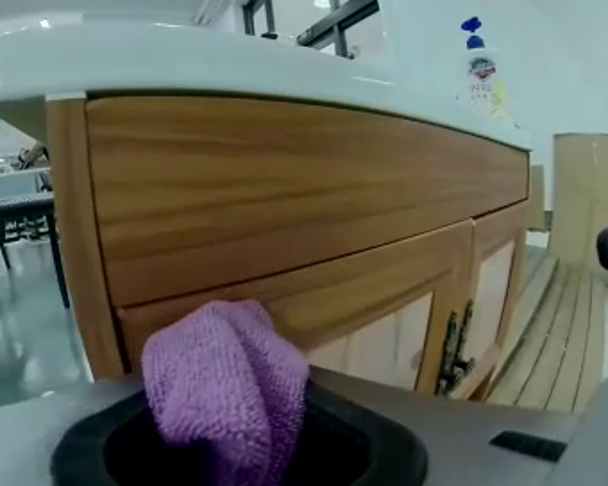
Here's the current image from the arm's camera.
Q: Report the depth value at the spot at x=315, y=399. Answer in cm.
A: Around 7.6 cm.
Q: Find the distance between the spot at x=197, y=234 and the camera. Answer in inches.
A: Estimated at 3.5 in.
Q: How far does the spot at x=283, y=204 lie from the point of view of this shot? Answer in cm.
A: Looks like 11.0 cm.
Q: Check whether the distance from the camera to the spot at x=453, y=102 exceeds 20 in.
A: Nope
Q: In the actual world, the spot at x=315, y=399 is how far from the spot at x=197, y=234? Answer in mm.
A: approx 66 mm
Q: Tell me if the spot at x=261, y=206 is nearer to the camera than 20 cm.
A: Yep
